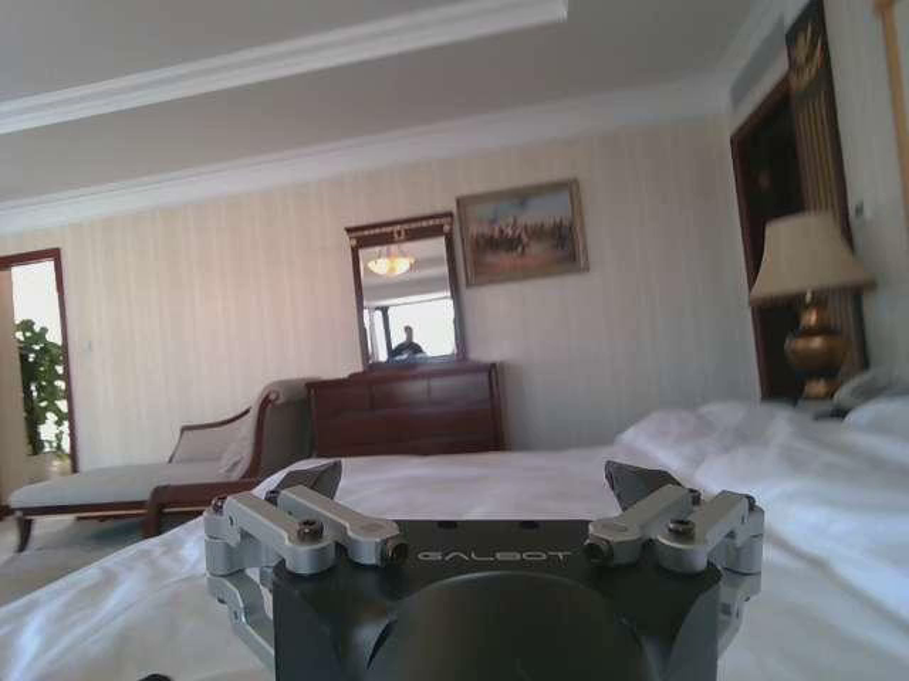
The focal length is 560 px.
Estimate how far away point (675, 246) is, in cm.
344.2
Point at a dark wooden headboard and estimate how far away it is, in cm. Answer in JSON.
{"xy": [415, 407], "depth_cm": 322.7}
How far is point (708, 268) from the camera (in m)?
3.407
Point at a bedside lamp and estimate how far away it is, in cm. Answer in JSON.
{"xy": [810, 261], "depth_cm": 203.7}
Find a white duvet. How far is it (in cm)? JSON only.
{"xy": [134, 616], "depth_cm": 69.9}
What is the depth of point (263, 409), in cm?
312.0
